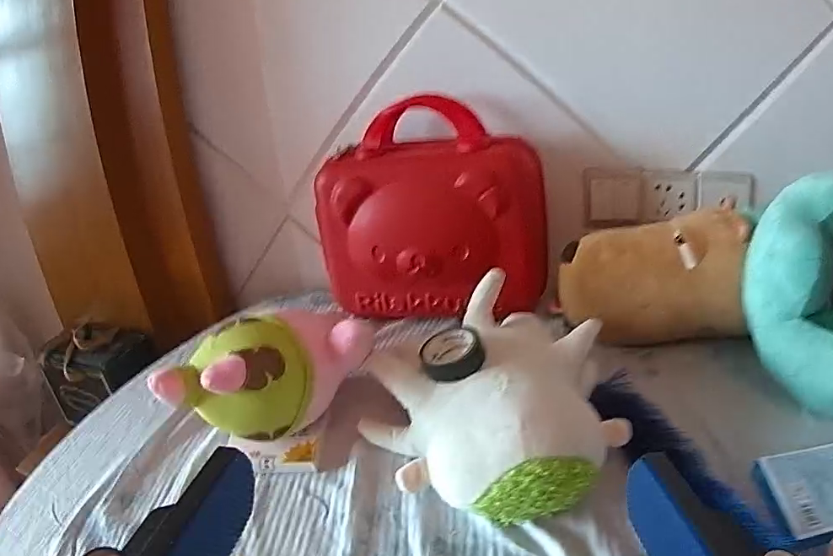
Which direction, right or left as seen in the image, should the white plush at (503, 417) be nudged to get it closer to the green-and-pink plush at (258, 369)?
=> left
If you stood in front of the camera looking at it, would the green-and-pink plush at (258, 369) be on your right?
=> yes
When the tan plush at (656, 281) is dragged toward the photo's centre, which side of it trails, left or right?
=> right
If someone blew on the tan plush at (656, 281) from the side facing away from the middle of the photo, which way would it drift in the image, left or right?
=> left
